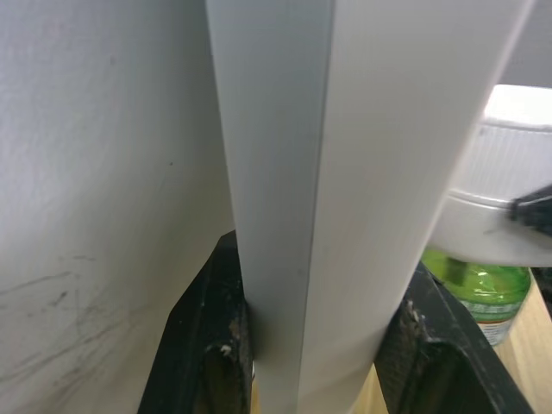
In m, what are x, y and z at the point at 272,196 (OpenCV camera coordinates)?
(0.000, -0.002, 0.052)

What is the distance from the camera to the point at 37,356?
0.072 meters

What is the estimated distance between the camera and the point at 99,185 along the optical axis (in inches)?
2.82

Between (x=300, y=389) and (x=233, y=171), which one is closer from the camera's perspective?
(x=233, y=171)

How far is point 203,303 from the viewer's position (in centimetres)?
6.2

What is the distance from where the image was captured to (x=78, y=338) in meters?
0.078

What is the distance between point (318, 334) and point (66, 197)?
0.184ft

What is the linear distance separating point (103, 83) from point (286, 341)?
62 millimetres

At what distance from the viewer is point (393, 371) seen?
6.5 cm

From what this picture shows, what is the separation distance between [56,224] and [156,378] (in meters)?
0.037

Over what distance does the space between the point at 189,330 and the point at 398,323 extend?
38mm

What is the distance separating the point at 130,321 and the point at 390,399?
6.4 centimetres

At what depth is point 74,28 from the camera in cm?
6.0

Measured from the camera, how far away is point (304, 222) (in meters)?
0.051

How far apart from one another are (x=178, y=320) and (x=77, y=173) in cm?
3.6

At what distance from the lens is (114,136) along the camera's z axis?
2.79 inches

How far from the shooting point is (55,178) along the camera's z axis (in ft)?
0.214

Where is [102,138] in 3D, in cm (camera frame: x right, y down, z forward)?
(-3.5, -1.4, 6.9)

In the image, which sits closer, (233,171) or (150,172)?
(233,171)

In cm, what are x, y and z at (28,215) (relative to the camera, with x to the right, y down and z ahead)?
(-4.6, 0.2, 6.3)
